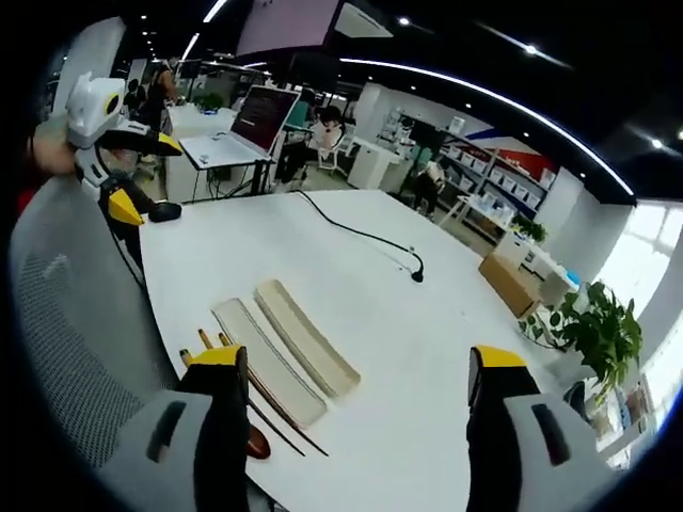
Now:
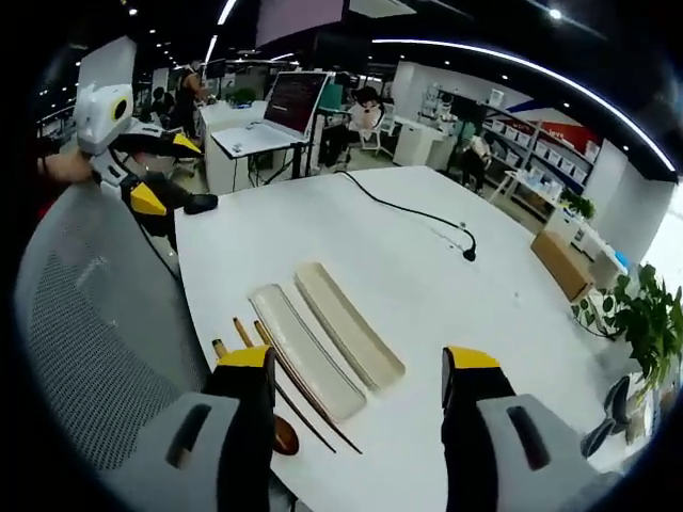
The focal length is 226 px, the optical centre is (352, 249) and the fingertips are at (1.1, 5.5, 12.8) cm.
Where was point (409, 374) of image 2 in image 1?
[363, 383]
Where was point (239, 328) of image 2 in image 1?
[204, 339]
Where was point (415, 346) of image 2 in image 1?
[368, 358]
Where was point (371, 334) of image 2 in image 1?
[328, 347]
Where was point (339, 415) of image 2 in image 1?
[303, 421]
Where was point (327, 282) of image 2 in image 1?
[284, 298]
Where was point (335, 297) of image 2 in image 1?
[293, 312]
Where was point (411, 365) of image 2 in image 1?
[364, 374]
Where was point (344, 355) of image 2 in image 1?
[303, 366]
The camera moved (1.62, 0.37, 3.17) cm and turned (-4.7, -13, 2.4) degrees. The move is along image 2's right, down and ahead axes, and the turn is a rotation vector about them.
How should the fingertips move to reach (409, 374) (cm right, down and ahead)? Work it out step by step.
Same point in image 1: (363, 383)
Lens distortion: too large to triangulate
Depth by eye ≈ 28.4 cm
Right of the camera ≈ 8.1 cm
Down from the camera ≈ 18.1 cm
From the fingertips = (right, down, depth) - fingertips = (8.1, 18.1, 28.4) - (1.1, 5.5, 12.8) = (7.0, 12.6, 15.6) cm
Between the fingers? no
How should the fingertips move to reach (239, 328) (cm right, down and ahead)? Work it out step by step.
Same point in image 1: (204, 339)
Lens distortion: too large to triangulate
Depth by eye ≈ 28.7 cm
Right of the camera ≈ -16.6 cm
Down from the camera ≈ 11.5 cm
From the fingertips = (right, down, depth) - fingertips = (-16.6, 11.5, 28.7) - (1.1, 5.5, 12.8) = (-17.7, 6.0, 15.9) cm
Between the fingers? no
